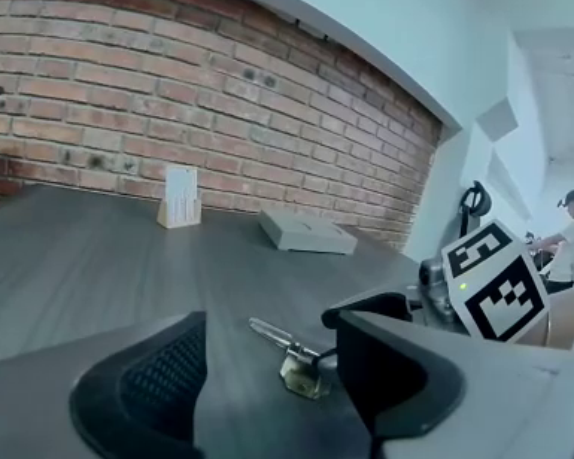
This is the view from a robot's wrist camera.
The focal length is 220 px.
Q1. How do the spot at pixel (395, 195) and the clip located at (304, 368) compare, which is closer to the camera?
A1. The clip located at (304, 368)

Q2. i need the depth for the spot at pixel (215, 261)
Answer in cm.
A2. Approx. 40.5 centimetres

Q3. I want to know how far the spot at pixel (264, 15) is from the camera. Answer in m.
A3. Approx. 0.518 metres

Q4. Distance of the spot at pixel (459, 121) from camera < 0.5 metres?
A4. No

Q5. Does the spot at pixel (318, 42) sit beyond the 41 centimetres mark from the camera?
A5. Yes

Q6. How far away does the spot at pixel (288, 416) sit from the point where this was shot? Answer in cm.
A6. Approx. 18.0 centimetres

